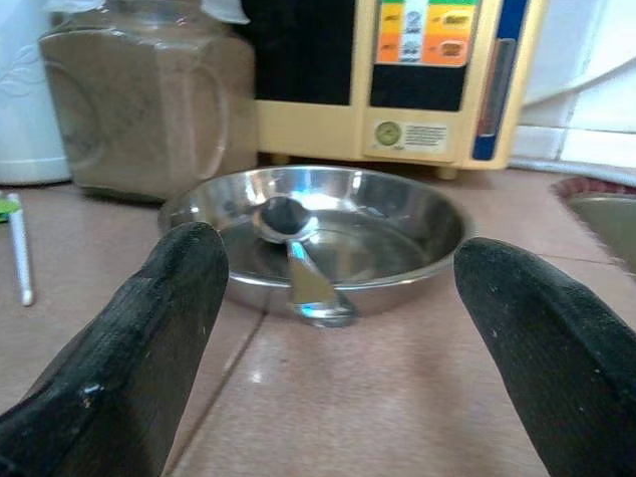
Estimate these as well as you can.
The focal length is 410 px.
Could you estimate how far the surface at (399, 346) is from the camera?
0.166m
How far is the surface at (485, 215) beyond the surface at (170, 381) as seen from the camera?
0.230m
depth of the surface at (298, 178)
0.279m
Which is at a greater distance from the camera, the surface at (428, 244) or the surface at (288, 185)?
The surface at (288, 185)
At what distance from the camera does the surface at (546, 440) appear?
0.070m
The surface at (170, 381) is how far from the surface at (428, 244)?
0.184m
